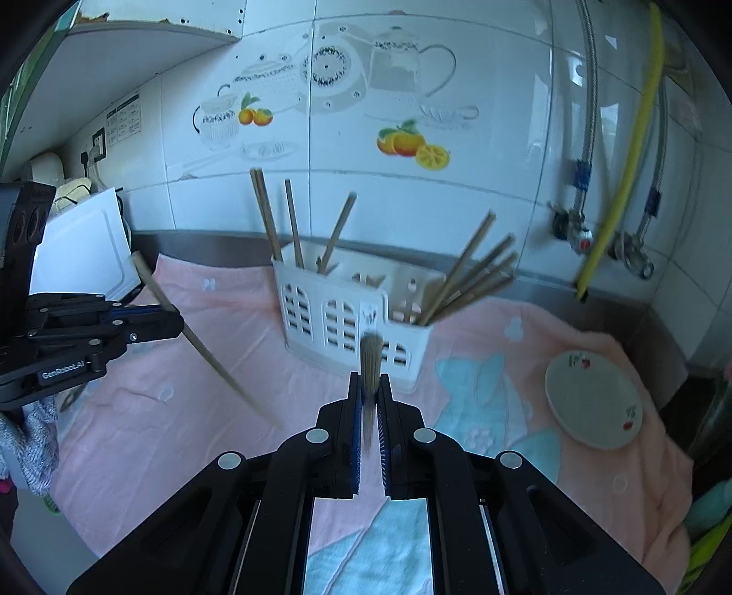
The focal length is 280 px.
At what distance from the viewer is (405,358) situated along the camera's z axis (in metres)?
0.312

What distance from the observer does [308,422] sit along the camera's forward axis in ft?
0.988

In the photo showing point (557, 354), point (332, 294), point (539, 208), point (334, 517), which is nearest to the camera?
point (334, 517)

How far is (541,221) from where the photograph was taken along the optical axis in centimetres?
33.6

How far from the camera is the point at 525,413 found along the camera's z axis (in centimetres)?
31.2

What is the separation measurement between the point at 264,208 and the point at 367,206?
16.8 centimetres

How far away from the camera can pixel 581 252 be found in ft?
0.907

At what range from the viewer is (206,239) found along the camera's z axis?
0.459 metres

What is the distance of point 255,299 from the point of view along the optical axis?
45.1 centimetres

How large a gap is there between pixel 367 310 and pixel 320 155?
24.3 centimetres

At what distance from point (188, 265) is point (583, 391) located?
743 mm

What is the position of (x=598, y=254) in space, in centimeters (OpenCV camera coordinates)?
(35.6, -8.8, 31.5)

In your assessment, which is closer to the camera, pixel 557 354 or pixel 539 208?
pixel 539 208

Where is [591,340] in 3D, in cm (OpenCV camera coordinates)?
(37.5, 4.8, 35.4)

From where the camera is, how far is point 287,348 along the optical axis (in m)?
0.395

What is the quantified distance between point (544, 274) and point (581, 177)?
0.563ft

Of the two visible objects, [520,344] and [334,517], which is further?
[520,344]
